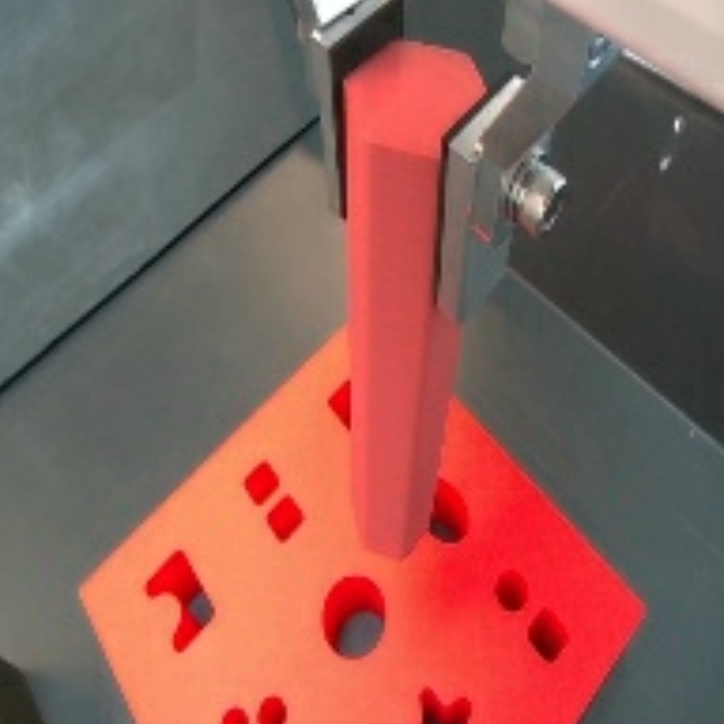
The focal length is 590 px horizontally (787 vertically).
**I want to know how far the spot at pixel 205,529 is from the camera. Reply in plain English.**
The spot at pixel 205,529 sits 35.8 centimeters from the camera.

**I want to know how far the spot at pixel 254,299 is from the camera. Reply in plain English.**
The spot at pixel 254,299 sits 49.6 centimeters from the camera.

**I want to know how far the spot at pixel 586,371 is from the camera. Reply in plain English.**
The spot at pixel 586,371 sits 43.4 centimeters from the camera.

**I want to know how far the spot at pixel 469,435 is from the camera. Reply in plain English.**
The spot at pixel 469,435 sits 36.7 centimeters from the camera.

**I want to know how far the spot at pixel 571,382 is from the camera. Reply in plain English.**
The spot at pixel 571,382 sits 43.1 centimeters from the camera.

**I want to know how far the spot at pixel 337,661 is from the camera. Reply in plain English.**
The spot at pixel 337,661 sits 31.6 centimeters from the camera.

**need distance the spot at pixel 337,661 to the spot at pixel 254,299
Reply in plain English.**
The 3D distance between the spot at pixel 337,661 and the spot at pixel 254,299 comes to 25.2 centimeters.

